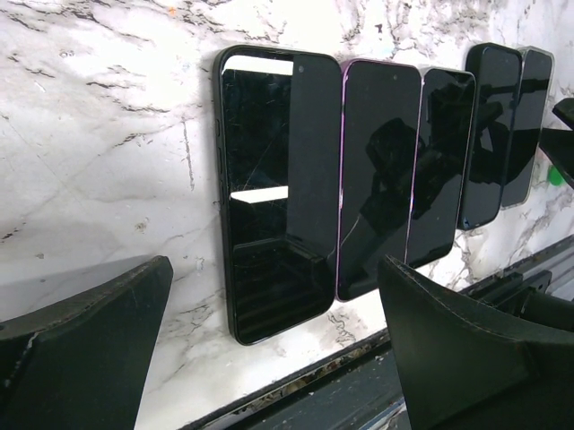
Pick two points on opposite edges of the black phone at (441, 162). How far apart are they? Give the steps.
True size ≈ 14.3 cm
Endpoints: (432, 260), (450, 70)
Size in the image = √((450 - 432)² + (260 - 70)²) = 191 px
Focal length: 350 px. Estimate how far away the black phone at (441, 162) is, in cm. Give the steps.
Distance from the camera = focal length · true size / size in the image = 350 · 14.3 / 191 = 26.2 cm
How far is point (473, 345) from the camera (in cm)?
7.2
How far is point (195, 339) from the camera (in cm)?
17.3
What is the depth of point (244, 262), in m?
0.173
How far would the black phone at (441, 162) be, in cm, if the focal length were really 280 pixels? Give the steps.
Distance from the camera = focal length · true size / size in the image = 280 · 14.3 / 191 = 21.0 cm
